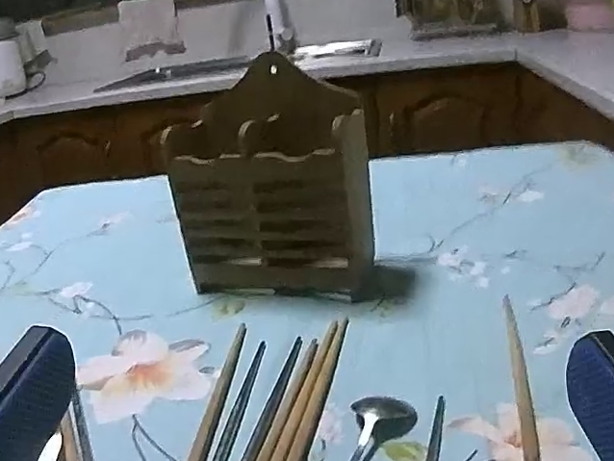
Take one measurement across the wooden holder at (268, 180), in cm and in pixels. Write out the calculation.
Actual span ≈ 18.8 cm
Edges: (259, 56), (272, 289)
Span in pixels = √((272 − 259)² + (289 − 56)²) = 233 px
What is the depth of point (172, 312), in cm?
45.0
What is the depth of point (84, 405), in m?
0.336
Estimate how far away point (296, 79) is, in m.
0.472
